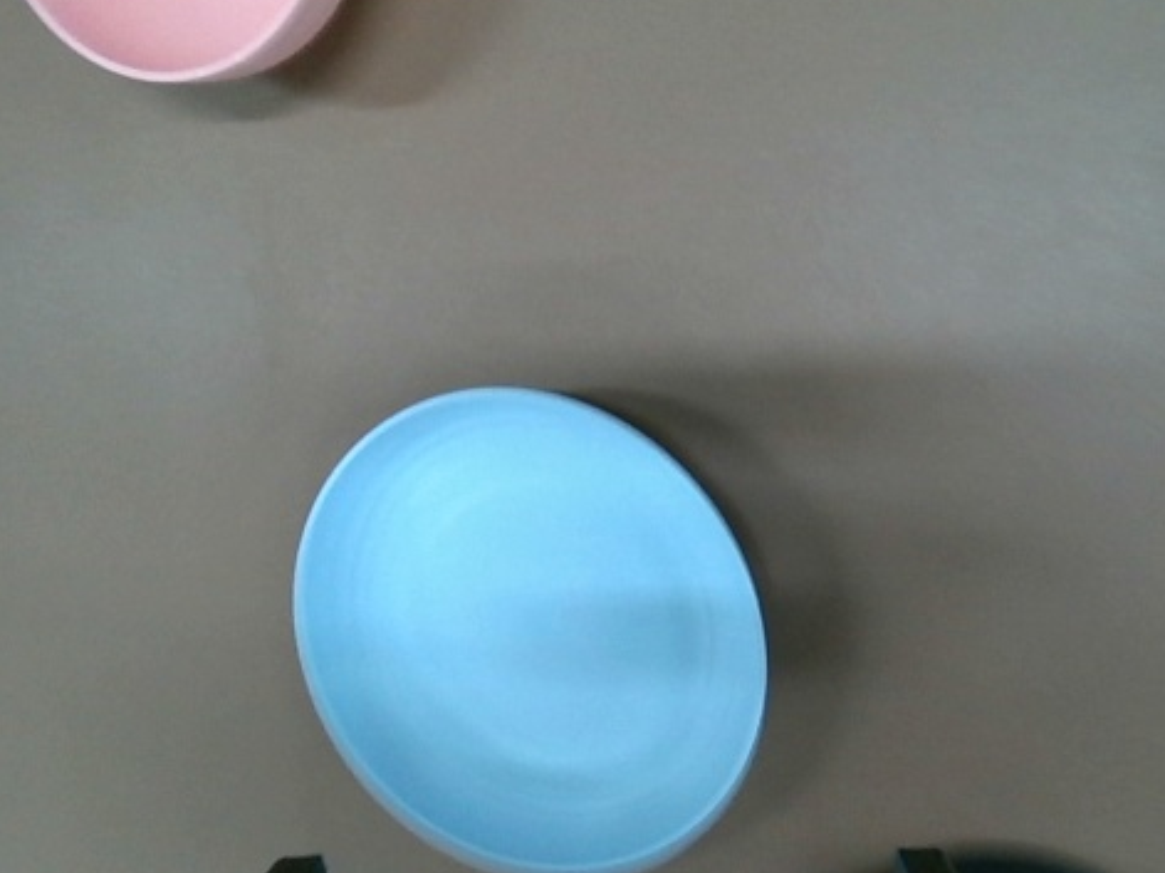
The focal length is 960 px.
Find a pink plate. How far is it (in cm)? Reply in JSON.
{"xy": [179, 3], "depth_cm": 36.0}
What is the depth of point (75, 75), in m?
0.402
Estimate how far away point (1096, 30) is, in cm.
30.6
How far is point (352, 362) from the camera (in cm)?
39.7
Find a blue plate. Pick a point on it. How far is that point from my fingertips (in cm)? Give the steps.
Where the fingertips would meet: at (613, 869), depth ≈ 16.4 cm
Blue plate: at (530, 626), depth ≈ 39.6 cm
Forward = object depth - fingertip depth = 39.6 - 16.4 = 23.2 cm
Right of the fingertips ≈ -5.0 cm
Down from the fingertips ≈ -1.6 cm
Straight-line distance = sqrt(forward^2 + right^2 + down^2) = sqrt(23.2^2 + (-5.0)^2 + (-1.6)^2) = 23.8 cm
